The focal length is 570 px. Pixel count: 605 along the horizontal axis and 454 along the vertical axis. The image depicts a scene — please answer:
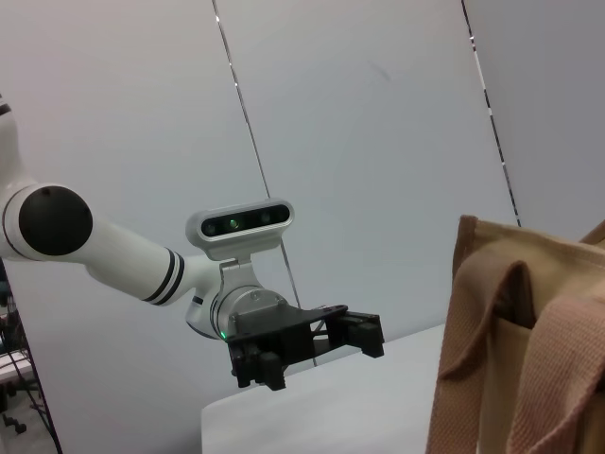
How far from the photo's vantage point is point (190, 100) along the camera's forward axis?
0.904 m

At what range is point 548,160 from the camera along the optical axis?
902 mm

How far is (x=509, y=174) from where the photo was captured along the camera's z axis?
1004mm

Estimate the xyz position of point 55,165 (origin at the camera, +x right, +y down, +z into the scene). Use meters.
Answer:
(-0.386, -0.095, 0.878)

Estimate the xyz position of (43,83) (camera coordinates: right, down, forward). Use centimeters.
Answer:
(-39.9, -21.8, 87.0)

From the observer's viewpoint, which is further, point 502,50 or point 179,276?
point 502,50

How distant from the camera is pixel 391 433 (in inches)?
26.77

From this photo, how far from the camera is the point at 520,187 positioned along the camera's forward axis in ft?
3.247

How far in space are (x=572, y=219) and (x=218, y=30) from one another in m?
0.626

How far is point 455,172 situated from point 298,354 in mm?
594

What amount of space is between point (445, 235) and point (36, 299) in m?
0.668

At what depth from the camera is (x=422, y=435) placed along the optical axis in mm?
660

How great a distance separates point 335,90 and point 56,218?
55.2 cm

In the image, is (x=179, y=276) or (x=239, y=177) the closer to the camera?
(x=179, y=276)

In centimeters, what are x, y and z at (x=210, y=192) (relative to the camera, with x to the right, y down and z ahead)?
(-15.8, -5.8, 91.6)

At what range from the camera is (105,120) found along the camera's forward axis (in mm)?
886

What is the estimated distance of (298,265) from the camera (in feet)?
3.118

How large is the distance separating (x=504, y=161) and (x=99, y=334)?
73.0 centimetres

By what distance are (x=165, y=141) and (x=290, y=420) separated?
0.461 m

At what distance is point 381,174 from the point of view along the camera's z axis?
96.7 cm
